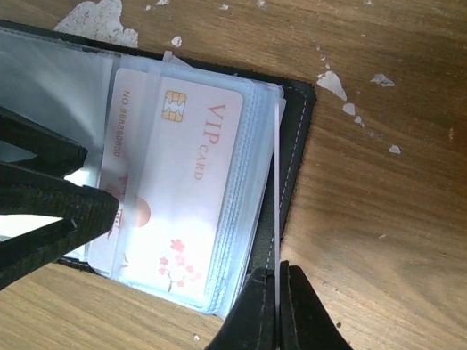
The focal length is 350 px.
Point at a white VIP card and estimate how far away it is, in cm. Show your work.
Pixel: (168, 248)
Edge pixels: (140, 285), (181, 80)
Size in pixels = √((181 - 140)² + (285 - 80)²) = 209 px
True size ≈ 8.7 cm
Depth = focal length · true size / size in pixels = 350 · 8.7 / 209 = 14.6 cm
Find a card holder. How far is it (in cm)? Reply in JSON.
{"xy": [299, 94], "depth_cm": 13.6}
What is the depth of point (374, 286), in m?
0.140
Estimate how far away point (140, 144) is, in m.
0.140
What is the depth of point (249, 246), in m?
0.140
